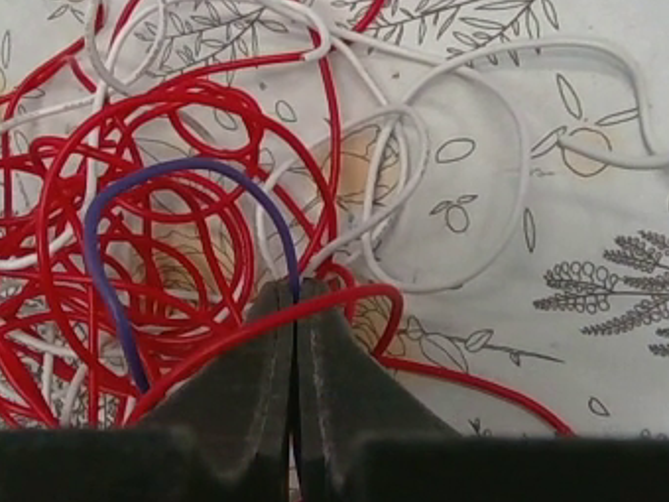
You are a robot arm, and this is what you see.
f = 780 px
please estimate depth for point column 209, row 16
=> 17.9 cm.
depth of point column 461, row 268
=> 15.9 cm.
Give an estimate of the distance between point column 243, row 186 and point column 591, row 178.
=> 6.9 cm.
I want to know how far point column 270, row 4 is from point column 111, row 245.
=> 6.7 cm.
